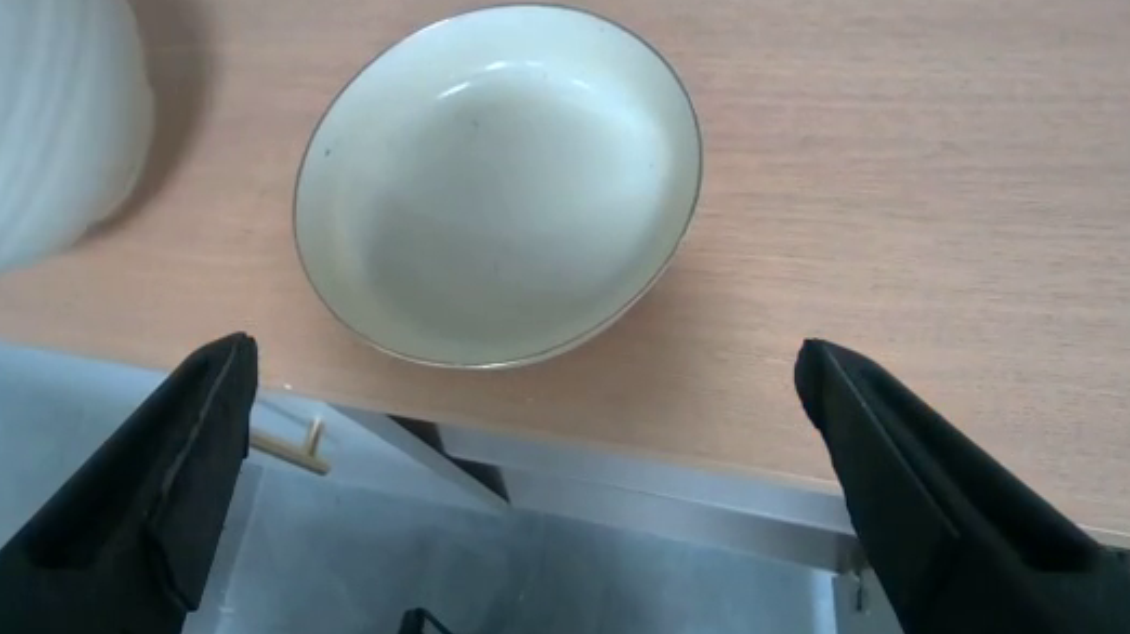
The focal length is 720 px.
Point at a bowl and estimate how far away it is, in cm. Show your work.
Pixel: (505, 161)
Edge pixels: (297, 186), (698, 186)
Apparent size = 698 - 297 = 401 px
True size ~ 14.7 cm
Distance = focal length * true size / apparent size = 720 * 14.7 / 401 = 26.4 cm
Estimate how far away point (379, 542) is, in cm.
104.7
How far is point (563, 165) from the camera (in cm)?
27.6
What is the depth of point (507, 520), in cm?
101.0
